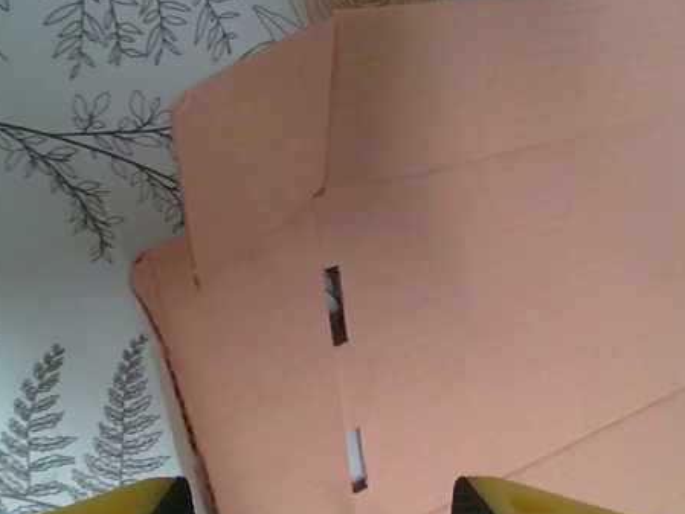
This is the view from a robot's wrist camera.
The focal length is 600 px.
please estimate depth for the spot at pixel (x=614, y=95)
Measure in mm. Format: JSON Answer: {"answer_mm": 178}
The spot at pixel (x=115, y=350) — depth in mm? Format: JSON Answer: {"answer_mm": 130}
Give the depth of the spot at pixel (x=586, y=401) relative to the camera. Measure in mm. Format: JSON Answer: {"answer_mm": 199}
